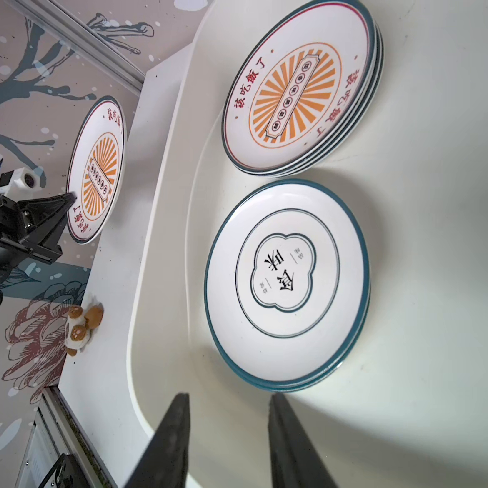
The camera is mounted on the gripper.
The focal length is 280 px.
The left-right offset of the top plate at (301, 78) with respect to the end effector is 8.2 centimeters right.
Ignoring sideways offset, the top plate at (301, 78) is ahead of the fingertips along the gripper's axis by 28.1 centimeters.
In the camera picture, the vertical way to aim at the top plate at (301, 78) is up.
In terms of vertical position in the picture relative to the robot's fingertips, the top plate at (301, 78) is further up.
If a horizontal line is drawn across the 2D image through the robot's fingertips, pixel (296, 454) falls below it.
